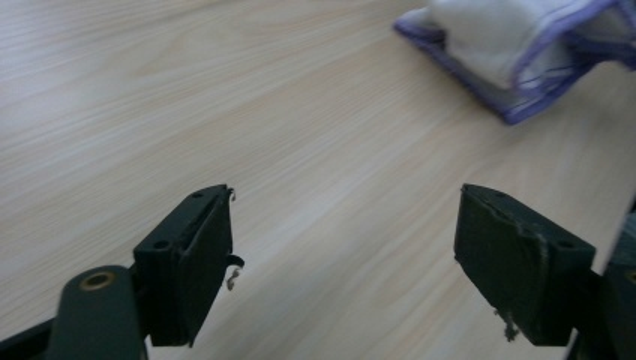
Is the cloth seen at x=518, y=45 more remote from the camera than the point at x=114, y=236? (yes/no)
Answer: Yes
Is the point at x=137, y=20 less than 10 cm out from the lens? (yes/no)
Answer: No
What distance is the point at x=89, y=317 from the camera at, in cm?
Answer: Around 5.2 cm
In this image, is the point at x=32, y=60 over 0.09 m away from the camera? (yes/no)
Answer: Yes
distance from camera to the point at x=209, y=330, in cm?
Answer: Around 11.6 cm
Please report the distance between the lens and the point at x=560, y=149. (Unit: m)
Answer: Around 0.222 m
